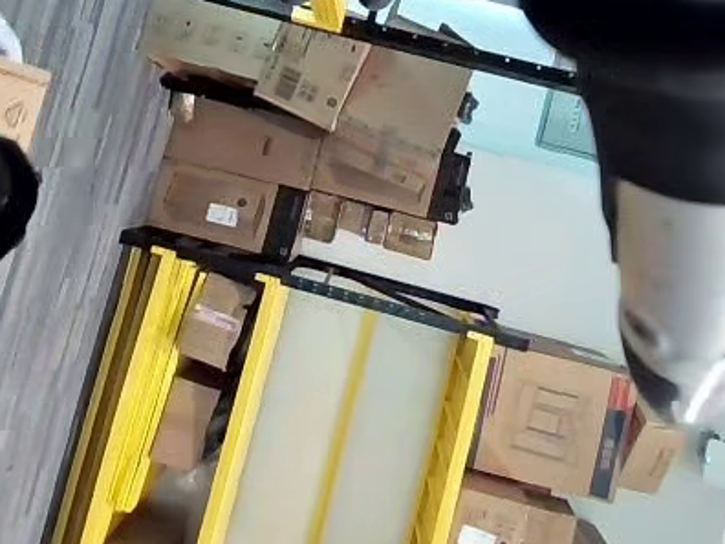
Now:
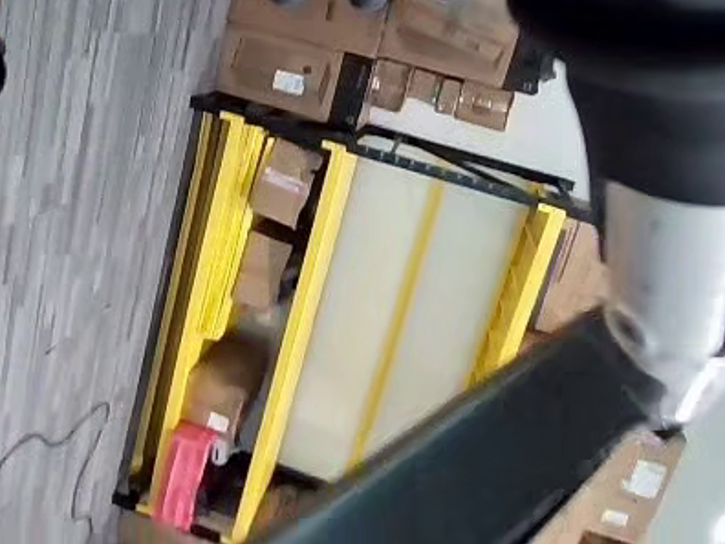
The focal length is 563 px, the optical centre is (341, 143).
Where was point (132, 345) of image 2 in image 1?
[31, 521]
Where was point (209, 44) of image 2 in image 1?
[144, 180]
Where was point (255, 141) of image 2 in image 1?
[186, 276]
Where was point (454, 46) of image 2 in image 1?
[383, 178]
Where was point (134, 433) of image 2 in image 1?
out of view
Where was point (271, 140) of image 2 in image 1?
[203, 274]
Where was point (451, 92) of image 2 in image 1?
[380, 222]
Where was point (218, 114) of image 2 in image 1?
[149, 248]
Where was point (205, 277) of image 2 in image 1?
[121, 435]
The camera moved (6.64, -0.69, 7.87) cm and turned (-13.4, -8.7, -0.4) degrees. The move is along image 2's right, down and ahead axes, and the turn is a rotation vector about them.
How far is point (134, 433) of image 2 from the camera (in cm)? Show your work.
In image 1: out of view, so can't triangulate
Estimated depth ≈ 217.1 cm
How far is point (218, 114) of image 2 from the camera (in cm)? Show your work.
In image 1: (149, 248)
Lens distortion: small
With the camera's turn undone = (149, 248) rotated by (13.4, 8.7, 0.4) degrees = (243, 112)
Disparity in x = 243 - 218 = 25 px
Pixels from centre = 243 - 341 = -98 px
Depth = (focal length * move right - pixels from centre * move ahead) / disparity = (563 * 6.64 - (-98) * 7.87) / 25 = (3738.32 - (-771.26)) / 25 = 4509.58 / 25 = 180.4 cm
